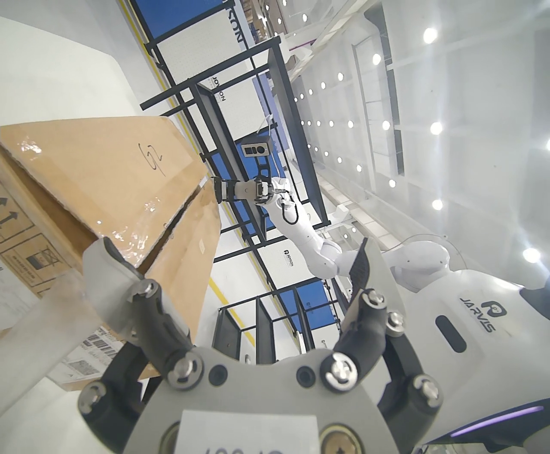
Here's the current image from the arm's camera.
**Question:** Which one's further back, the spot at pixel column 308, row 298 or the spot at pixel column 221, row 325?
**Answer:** spot at pixel column 308, row 298

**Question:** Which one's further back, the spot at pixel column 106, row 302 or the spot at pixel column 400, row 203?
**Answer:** spot at pixel column 400, row 203

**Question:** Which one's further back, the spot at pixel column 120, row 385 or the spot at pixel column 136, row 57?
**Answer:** spot at pixel column 136, row 57

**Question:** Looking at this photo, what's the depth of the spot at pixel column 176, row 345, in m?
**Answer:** 0.06

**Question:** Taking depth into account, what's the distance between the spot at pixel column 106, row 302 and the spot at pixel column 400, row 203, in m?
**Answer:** 6.26

